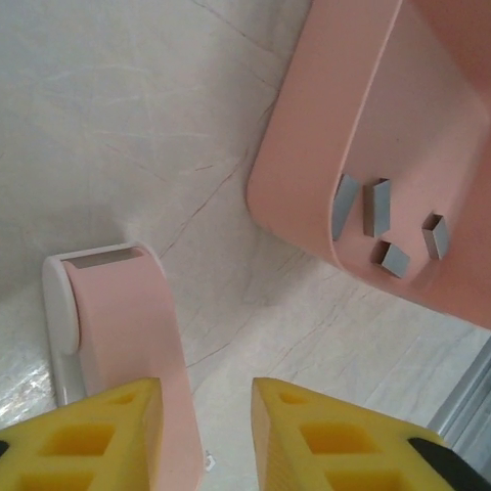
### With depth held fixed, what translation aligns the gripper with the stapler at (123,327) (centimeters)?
1.9 left; 1.5 up

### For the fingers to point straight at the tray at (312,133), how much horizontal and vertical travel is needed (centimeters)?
3.2 right; 5.0 up

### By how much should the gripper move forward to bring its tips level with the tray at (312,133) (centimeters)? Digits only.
5.5

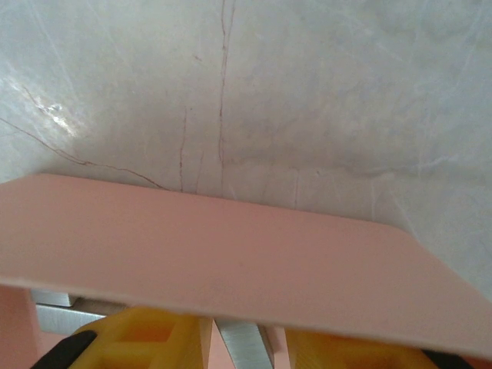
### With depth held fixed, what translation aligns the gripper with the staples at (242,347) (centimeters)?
0.1 left; 1.4 down

